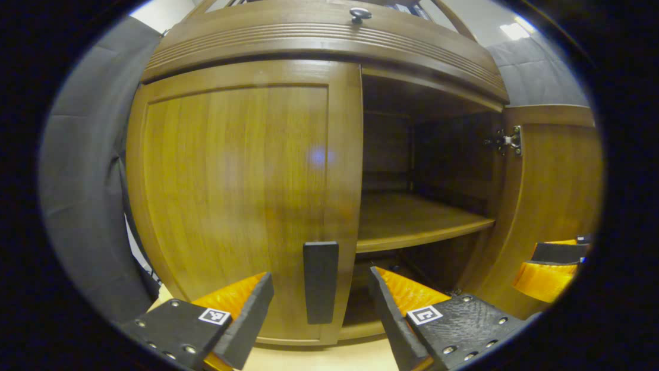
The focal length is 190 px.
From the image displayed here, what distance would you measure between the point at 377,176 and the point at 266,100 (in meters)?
0.395

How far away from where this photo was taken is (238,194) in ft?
0.520

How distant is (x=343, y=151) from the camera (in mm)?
164

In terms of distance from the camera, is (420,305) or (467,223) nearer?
(420,305)

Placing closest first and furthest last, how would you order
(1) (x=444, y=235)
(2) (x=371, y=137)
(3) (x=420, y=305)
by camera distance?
(3) (x=420, y=305)
(1) (x=444, y=235)
(2) (x=371, y=137)

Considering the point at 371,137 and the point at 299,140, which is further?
the point at 371,137

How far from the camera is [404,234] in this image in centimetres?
22.5

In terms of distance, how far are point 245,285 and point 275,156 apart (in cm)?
12.2

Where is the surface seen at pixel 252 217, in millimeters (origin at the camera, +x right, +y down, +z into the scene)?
(-71, 34, 165)

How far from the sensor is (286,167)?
0.161 meters

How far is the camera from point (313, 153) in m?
0.162

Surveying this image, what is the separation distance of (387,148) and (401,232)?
1.030 feet

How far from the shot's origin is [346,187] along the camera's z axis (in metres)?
0.170

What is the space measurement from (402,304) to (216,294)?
0.118 metres

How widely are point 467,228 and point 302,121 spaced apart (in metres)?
0.278

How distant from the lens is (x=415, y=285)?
4.18 inches

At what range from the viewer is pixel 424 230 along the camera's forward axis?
230 mm

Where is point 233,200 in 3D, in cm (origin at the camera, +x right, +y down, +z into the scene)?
(-8.8, 1.7, 15.9)

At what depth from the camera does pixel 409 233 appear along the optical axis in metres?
0.227

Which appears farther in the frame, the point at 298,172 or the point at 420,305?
the point at 298,172

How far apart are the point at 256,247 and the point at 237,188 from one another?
0.070 m

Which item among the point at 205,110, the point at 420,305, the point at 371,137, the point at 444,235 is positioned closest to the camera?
the point at 420,305

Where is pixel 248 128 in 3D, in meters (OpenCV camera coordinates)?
(-0.071, -0.056, 0.149)
